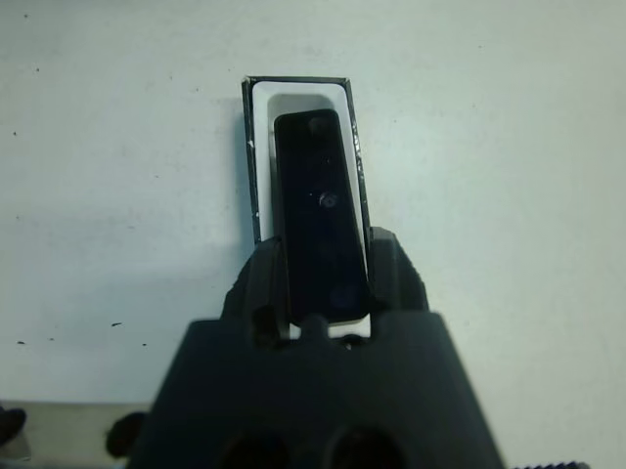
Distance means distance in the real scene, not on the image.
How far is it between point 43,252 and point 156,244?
4.6cm

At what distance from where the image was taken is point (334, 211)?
0.359 ft

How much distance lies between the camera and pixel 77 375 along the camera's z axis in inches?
4.67

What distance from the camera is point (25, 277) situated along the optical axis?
12.1 cm

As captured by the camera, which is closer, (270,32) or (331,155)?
(331,155)

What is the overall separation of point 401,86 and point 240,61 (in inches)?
3.54

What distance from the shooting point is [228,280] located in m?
0.134

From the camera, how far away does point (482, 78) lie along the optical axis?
0.178 metres

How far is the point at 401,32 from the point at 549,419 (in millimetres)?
234

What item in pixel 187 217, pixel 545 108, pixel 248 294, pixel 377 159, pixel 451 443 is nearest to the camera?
pixel 451 443

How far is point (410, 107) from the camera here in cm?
16.5

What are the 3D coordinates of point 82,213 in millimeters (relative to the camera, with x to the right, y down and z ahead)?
(-107, -17, 128)

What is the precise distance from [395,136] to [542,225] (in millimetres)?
101

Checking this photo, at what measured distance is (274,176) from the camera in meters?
0.117

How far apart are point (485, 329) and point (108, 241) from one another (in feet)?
0.618

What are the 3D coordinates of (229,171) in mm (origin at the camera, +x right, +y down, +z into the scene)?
(-46, -39, 142)

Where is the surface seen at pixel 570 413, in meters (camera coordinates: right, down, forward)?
(0.135, 0.089, 0.154)

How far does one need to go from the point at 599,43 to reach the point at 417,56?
0.157 meters

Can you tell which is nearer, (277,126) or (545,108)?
(277,126)

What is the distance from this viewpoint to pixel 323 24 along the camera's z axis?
0.537ft

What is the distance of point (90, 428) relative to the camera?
116 millimetres

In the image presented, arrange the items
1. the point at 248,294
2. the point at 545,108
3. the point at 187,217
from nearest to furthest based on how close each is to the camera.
1. the point at 248,294
2. the point at 187,217
3. the point at 545,108

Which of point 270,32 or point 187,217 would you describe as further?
point 270,32
